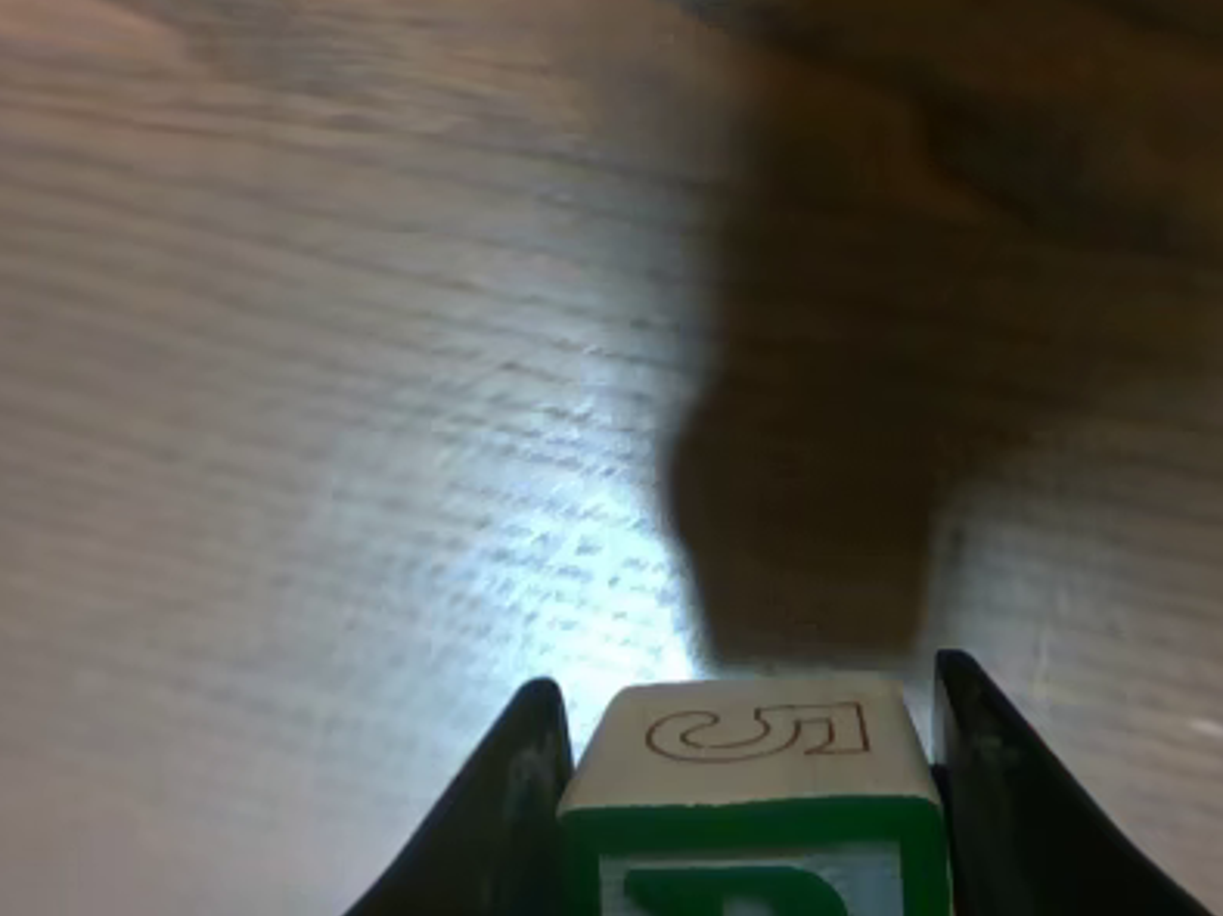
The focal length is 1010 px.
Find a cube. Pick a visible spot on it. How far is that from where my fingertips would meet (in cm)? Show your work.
Where the fingertips would meet: at (717, 759), depth ≈ 9.5 cm
Cube: at (746, 811), depth ≈ 7.1 cm
Ahead = object depth − fingertip depth = 7.1 − 9.5 = -2.4 cm
Right of the fingertips ≈ 0.2 cm
Down from the fingertips ≈ -0.5 cm
Straight-line distance = √(ahead² + right² + down²) = √((-2.4)² + 0.2² + (-0.5)²) = 2.5 cm
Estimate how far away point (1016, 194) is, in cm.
10.4
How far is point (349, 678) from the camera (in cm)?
13.0
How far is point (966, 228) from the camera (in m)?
0.11
